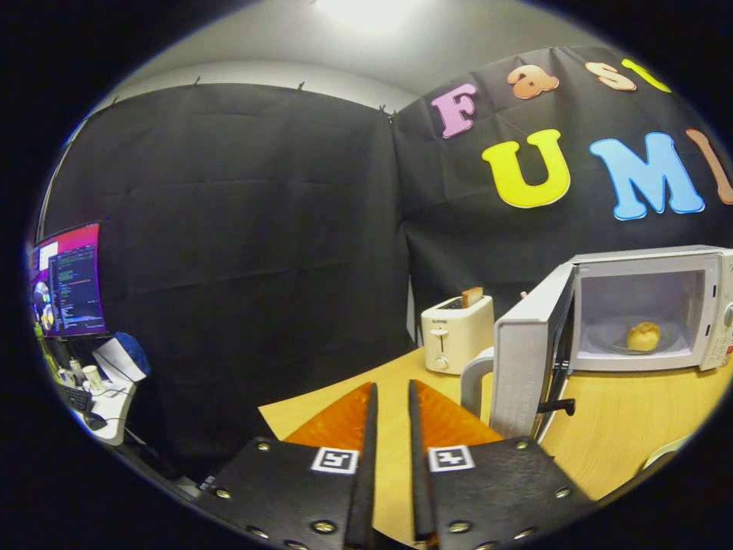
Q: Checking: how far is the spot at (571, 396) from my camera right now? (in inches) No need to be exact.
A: approx. 10 inches
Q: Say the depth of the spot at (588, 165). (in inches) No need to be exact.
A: approx. 17 inches
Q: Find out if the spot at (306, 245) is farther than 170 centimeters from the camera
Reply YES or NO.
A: NO
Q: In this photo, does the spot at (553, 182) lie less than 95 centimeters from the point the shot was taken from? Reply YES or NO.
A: YES
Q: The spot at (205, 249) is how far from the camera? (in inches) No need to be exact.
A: approx. 27 inches
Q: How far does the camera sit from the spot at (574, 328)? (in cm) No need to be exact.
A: approx. 30 centimeters
